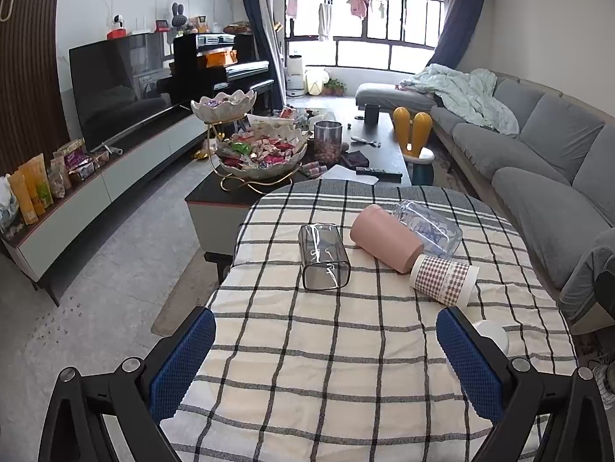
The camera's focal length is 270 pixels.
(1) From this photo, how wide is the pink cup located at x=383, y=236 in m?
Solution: About 0.066 m.
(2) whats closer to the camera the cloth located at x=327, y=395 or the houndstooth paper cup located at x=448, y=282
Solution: The cloth.
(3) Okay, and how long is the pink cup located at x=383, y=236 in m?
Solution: About 0.114 m.
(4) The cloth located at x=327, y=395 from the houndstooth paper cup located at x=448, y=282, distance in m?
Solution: About 0.215 m.
